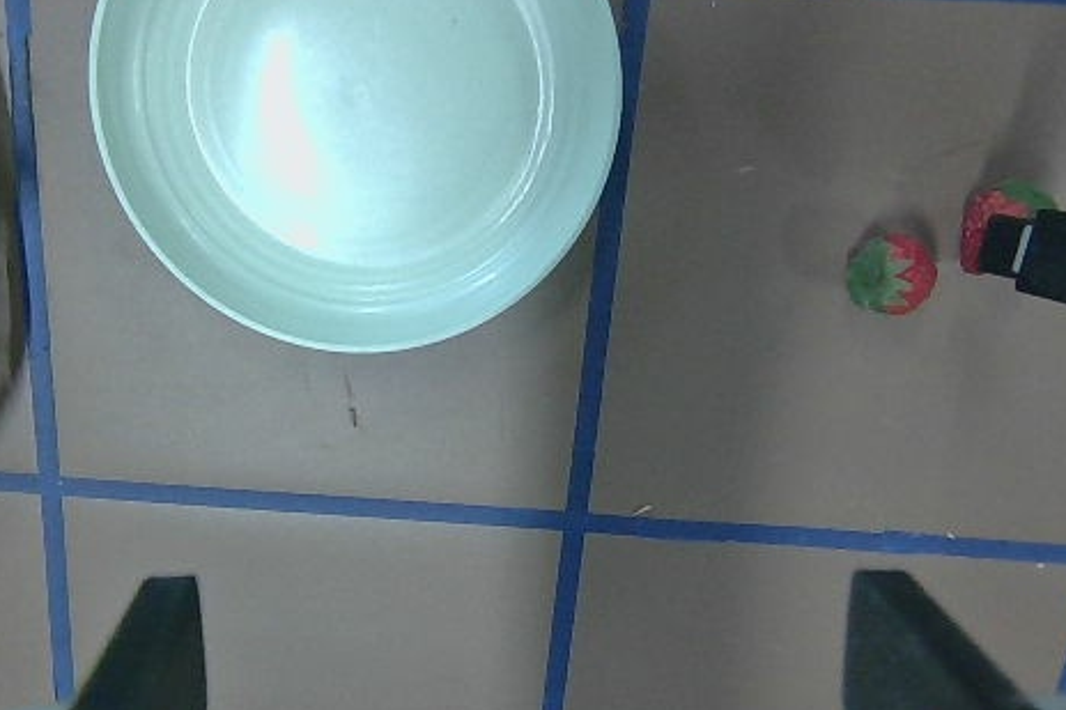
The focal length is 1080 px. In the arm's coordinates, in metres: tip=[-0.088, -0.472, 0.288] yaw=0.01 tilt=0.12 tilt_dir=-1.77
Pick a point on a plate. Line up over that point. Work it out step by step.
Plate: pixel (359, 63)
Spot straight below the gripper: (508, 205)
Error right in the image ≈ -0.056 m
Error up in the image ≈ 0.055 m
Image right, in the arm's axes = (cos(yaw), sin(yaw)) = (cos(0.01), sin(0.01)) = (1.000, 0.010)
Image up, in the arm's axes = (-sin(yaw), cos(yaw)) = (-0.010, 1.000)
Move = error right · image right + error up · image up = -0.056 · (1.000, 0.010) + 0.055 · (-0.010, 1.000) = (-0.057, 0.054) m
New position = tip + move = (-0.088, -0.472) + (-0.057, 0.054) = (-0.145, -0.418) m
Length of the move = √((-0.057)² + 0.054²) = 0.079 m
Lined up to begin with (within 0.02 m)? 0.079 ≥ 0.02, so no
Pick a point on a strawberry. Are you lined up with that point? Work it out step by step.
Strawberry: pixel (890, 269)
Spot straight below the gripper: (508, 205)
Error right in the image ≈ 0.145 m
Error up in the image ≈ -0.023 m
Image right, in the arm's axes = (cos(yaw), sin(yaw)) = (cos(0.01), sin(0.01)) = (1.000, 0.010)
Image up, in the arm's axes = (-sin(yaw), cos(yaw)) = (-0.010, 1.000)
Move = error right · image right + error up · image up = 0.145 · (1.000, 0.010) + (-0.023) · (-0.010, 1.000) = (0.145, -0.022) m
New position = tip + move = (-0.088, -0.472) + (0.145, -0.022) = (0.057, -0.494) m
Length of the move = √(0.145² + (-0.022)²) = 0.147 m
Lined up (within 0.02 m)? 0.147 ≥ 0.02, so no
